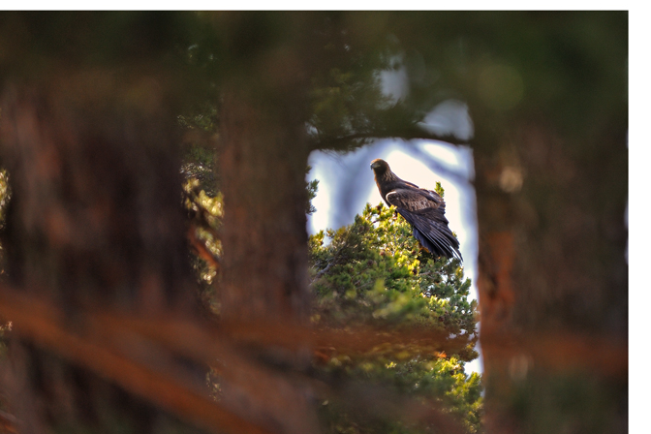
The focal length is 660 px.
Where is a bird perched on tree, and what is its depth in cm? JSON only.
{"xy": [418, 210], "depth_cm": 403.5}
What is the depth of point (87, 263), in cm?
190.9
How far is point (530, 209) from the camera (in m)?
2.418
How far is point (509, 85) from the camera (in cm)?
144.0
